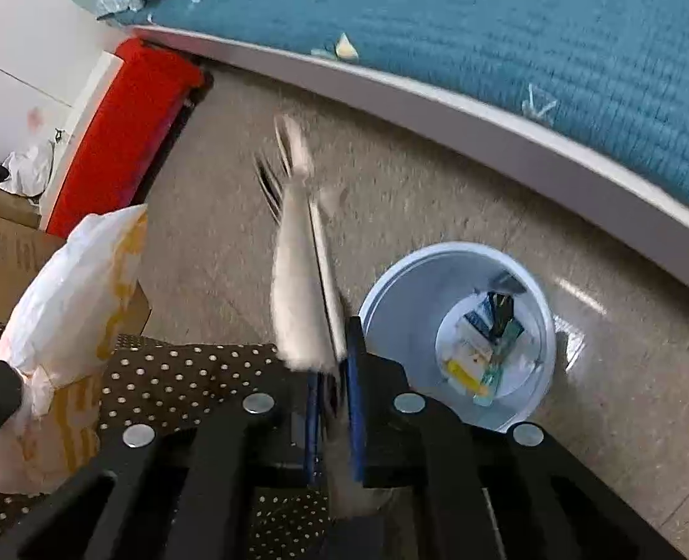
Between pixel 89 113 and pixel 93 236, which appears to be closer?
pixel 93 236

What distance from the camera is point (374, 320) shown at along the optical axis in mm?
507

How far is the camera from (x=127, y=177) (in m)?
1.237

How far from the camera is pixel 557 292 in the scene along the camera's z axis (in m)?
0.602

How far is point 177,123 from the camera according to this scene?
1344 millimetres

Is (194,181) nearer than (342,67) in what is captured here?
No

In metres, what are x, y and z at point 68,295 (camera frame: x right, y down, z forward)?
(-0.073, 0.007, 0.083)

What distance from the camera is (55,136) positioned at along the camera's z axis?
117.8 cm

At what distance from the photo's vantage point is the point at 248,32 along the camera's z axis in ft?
1.624

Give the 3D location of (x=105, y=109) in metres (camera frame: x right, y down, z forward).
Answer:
(-0.819, -0.558, 1.028)

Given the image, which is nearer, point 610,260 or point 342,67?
point 342,67

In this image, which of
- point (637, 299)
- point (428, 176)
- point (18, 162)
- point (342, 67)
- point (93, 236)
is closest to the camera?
point (93, 236)

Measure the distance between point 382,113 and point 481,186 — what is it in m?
0.306

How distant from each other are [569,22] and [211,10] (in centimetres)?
64.0

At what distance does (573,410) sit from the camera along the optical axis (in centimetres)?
55.3

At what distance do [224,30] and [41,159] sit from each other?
1092mm

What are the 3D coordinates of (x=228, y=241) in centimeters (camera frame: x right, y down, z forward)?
(-32.8, -10.7, 105.0)

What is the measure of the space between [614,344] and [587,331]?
5.9cm

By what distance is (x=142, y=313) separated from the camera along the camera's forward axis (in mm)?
1185

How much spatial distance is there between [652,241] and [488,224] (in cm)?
42.4

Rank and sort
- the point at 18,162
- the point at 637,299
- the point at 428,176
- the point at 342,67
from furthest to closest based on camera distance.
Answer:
the point at 18,162 > the point at 428,176 > the point at 637,299 > the point at 342,67

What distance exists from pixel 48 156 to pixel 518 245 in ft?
5.211

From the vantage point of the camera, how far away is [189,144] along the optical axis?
1259 mm
